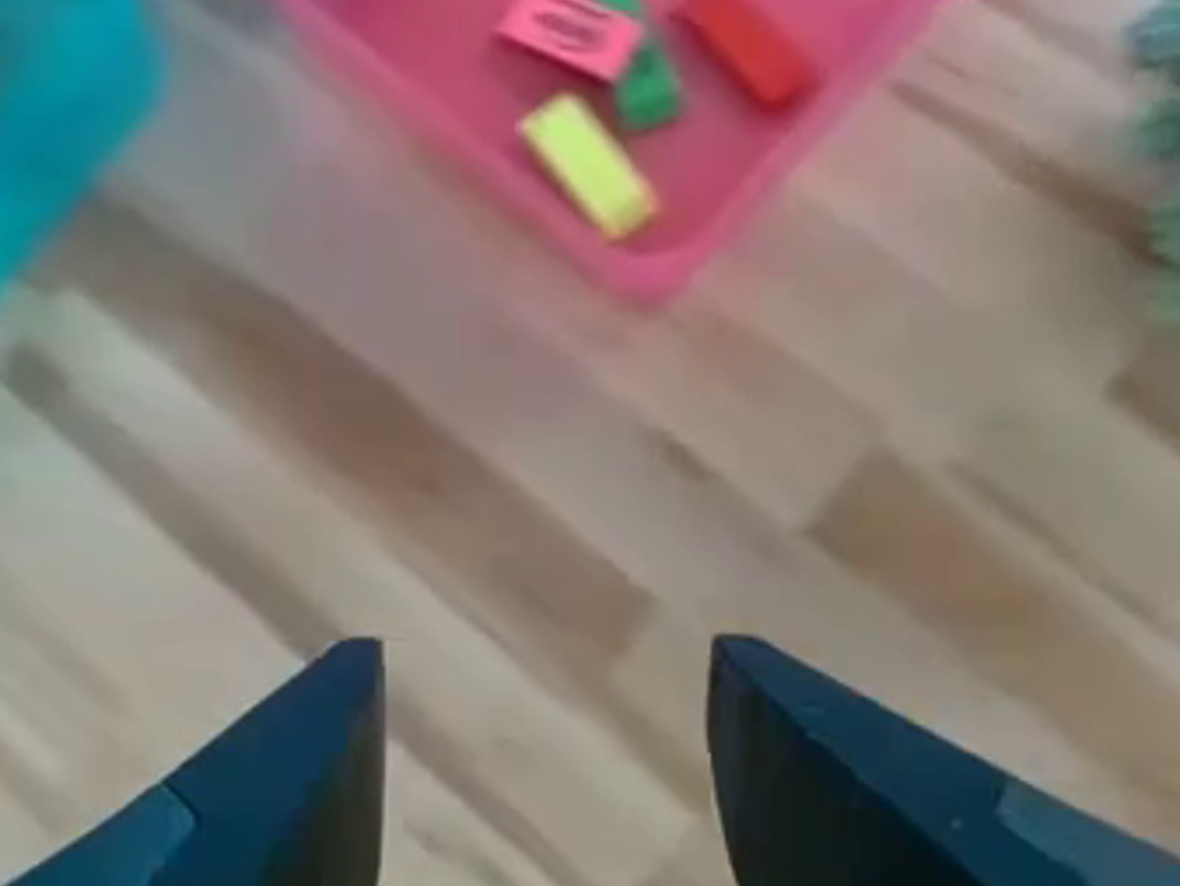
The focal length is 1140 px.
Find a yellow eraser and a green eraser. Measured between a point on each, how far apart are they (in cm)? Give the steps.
Yellow eraser: at (582, 155), depth ≈ 37.6 cm
Green eraser: at (653, 78), depth ≈ 37.7 cm
Offset in the image plane ≈ 3.5 cm
Depth offset = 37.7 − 37.6 = 0.1 cm
Distance = √(offset in the image plane² + depth offset²) = √(3.5² + 0.1²) = 3.5 cm
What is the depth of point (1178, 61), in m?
0.27
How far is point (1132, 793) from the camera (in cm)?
33.2
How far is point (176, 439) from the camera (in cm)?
39.0
